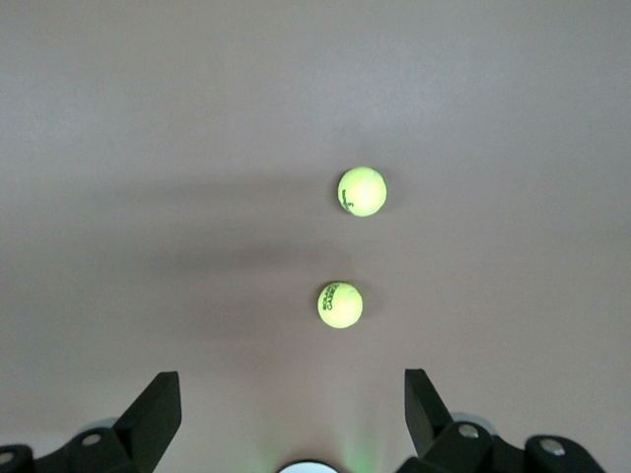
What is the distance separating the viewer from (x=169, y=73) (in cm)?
52.3

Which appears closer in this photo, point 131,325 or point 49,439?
point 131,325

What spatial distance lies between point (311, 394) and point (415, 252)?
30.8 centimetres

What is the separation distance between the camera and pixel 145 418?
118 mm

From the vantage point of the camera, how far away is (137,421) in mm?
114

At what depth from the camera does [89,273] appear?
1.983 ft

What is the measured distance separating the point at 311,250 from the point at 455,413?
395mm

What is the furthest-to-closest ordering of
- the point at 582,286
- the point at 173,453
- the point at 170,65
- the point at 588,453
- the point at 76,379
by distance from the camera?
the point at 173,453
the point at 76,379
the point at 582,286
the point at 170,65
the point at 588,453

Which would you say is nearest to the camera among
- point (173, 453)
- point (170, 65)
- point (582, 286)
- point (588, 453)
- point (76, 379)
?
point (588, 453)

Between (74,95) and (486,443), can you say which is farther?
(74,95)

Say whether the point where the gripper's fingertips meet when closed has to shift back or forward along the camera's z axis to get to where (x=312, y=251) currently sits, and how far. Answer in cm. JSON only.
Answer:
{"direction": "forward", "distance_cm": 42.9}

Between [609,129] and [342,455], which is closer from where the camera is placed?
[609,129]

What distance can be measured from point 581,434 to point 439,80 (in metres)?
0.669

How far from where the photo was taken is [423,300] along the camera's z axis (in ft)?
2.012

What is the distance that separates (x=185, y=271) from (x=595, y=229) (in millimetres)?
637

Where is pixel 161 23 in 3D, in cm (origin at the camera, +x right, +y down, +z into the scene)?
(-21.0, -28.8, 50.6)

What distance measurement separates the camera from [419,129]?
1.774ft

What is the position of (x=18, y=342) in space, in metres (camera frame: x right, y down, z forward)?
(-0.508, 0.177, 0.640)

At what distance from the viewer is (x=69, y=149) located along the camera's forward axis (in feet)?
1.807

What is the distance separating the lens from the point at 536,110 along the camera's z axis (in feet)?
1.745

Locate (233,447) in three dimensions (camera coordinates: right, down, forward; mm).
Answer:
(-156, 387, 698)

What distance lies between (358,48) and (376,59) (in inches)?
1.10

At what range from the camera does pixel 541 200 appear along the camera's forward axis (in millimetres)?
567

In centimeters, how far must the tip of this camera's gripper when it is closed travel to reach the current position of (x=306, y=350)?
49.4

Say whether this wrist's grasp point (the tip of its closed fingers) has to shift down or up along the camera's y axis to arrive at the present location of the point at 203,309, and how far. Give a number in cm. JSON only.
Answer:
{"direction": "down", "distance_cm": 5.7}

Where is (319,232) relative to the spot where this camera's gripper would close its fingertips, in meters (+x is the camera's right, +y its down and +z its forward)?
(0.014, -0.069, 0.420)

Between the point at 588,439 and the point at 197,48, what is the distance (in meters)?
0.918
